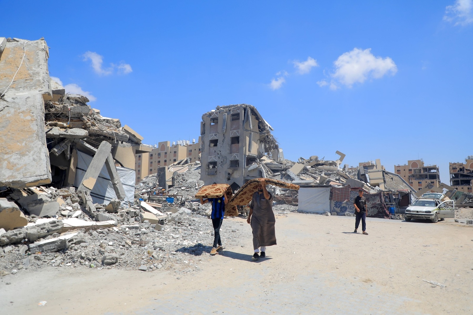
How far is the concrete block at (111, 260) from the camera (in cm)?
575.8
